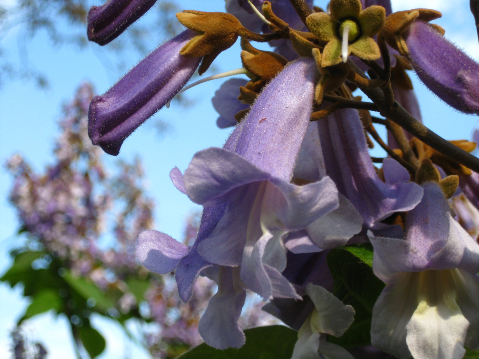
Let me know the depth of the point at x=418, y=235. Use centimetres. Answer in JSON.
Answer:
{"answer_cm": 14.9}
Guess how far the point at x=339, y=56 is from the lens. Use centimetres. Answer in JSON.
Answer:
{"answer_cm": 13.4}
Find the depth of the purple trumpet-shaped flower at x=251, y=200. Use centimetres. Answer in JSON.
Answer:
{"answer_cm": 14.0}
How far back from the lens is the violet corolla tube at x=140, y=93 (centimetres)? Answer in JSON.
Answer:
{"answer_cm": 15.3}
How far off is the point at x=168, y=260 from whoever took this picture (centimetres)? Answer in JSON.
Answer:
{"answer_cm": 14.3}
Give me the range from the camera to the point at x=380, y=96. Use centimetres. Answer in JSON.
Answer:
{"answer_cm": 14.8}
